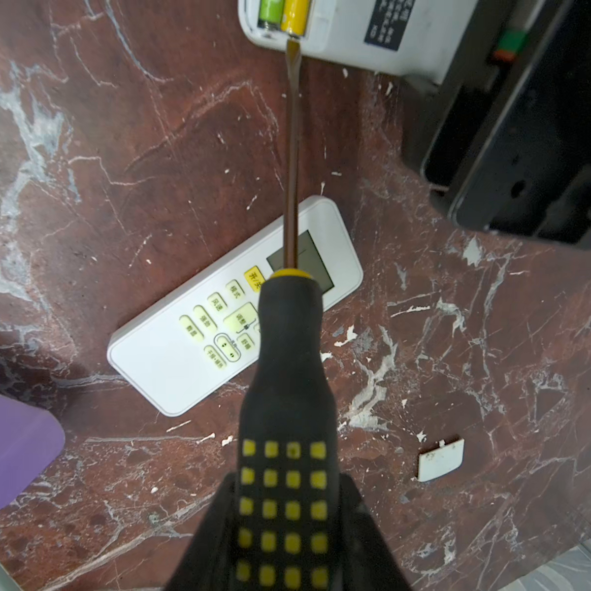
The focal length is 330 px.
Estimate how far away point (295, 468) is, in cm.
6.3
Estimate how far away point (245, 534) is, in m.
0.06
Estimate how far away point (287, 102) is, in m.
0.15
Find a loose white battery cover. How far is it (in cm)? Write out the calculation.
Pixel: (441, 458)
Opposite edges: (418, 470), (463, 451)
Size in the image = √((463 − 418)² + (470 − 451)²) = 49 px
Real size ≈ 4.8 cm
Distance from the camera = focal length × real size / size in the image = 330 × 4.8 / 49 = 32.3 cm
